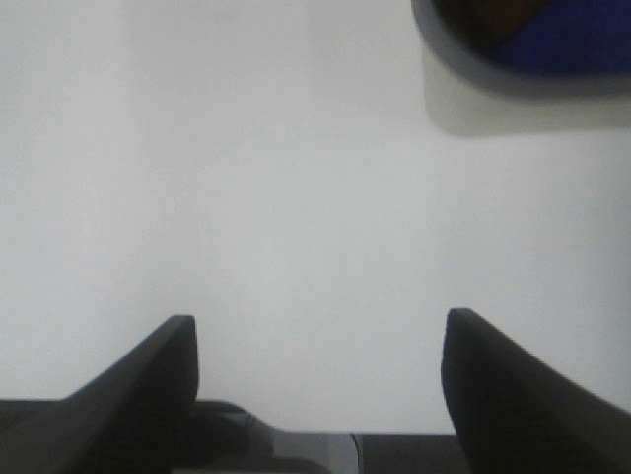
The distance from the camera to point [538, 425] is 8 cm.
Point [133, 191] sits 41 cm from the camera.
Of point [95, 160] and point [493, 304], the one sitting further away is point [95, 160].
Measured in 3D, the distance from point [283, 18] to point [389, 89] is 10 cm.
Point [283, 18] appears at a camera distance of 40 cm.
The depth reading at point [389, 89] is 38 cm.
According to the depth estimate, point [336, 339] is 38 cm from the camera.
